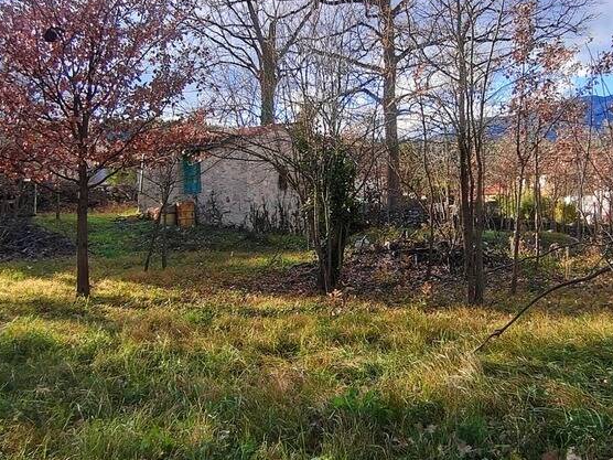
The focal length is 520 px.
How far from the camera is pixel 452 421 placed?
286 cm

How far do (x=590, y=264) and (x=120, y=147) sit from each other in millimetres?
6944

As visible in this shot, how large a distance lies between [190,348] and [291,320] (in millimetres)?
1176

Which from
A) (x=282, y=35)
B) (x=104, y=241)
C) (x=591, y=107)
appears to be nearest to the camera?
(x=591, y=107)

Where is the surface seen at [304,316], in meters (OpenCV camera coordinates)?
(-0.01, 0.91, 5.69)

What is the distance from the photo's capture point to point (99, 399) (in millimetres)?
3474

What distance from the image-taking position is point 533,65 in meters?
6.11

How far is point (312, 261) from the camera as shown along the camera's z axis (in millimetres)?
9570

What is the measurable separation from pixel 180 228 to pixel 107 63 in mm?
9082

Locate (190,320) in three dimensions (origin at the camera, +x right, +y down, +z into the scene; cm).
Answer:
(-117, 91, 557)

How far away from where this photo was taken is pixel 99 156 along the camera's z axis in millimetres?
6893

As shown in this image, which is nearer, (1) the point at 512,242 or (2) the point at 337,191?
(2) the point at 337,191

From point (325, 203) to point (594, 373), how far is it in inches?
177

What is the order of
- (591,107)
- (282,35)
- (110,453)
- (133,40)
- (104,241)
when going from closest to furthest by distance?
(110,453)
(591,107)
(133,40)
(282,35)
(104,241)

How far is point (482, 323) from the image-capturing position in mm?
4879

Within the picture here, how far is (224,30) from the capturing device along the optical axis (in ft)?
48.2

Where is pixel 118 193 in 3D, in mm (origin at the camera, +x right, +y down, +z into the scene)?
(-7865, -1578, 22863)

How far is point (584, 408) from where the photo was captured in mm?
2818

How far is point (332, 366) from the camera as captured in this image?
397 centimetres

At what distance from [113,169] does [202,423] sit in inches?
209

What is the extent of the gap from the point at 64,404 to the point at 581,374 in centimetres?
326

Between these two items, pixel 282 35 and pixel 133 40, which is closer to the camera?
pixel 133 40

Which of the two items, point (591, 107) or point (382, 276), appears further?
point (382, 276)
